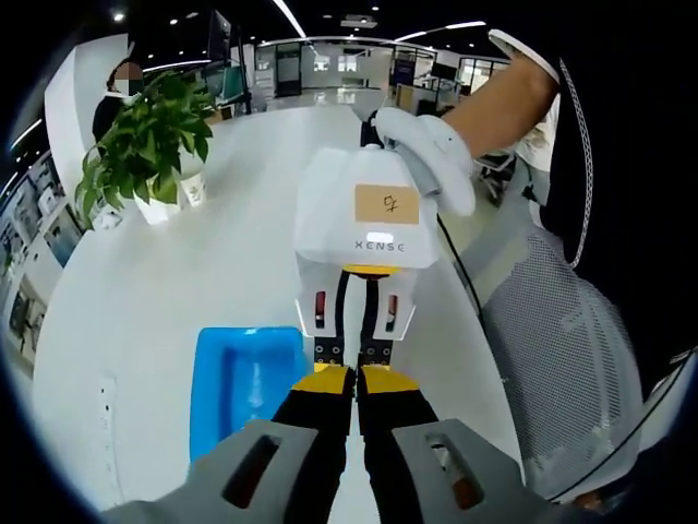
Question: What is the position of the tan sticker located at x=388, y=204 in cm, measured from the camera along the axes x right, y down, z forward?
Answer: (1.4, -2.2, 8.5)

